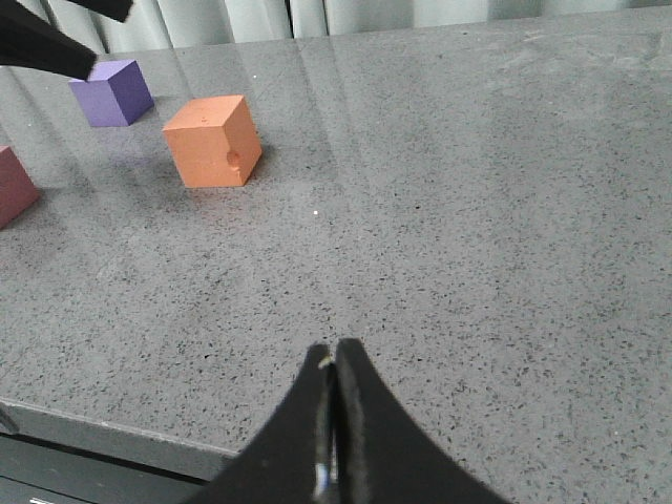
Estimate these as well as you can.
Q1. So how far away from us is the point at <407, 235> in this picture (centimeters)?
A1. 37.8 centimeters

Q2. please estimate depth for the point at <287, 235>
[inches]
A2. 15.9 inches

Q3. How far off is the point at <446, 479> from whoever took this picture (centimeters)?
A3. 6.5 centimeters

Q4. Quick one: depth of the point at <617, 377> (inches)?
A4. 10.3 inches

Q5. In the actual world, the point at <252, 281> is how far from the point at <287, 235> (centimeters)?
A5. 5.3 centimeters

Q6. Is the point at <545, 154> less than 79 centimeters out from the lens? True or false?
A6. true

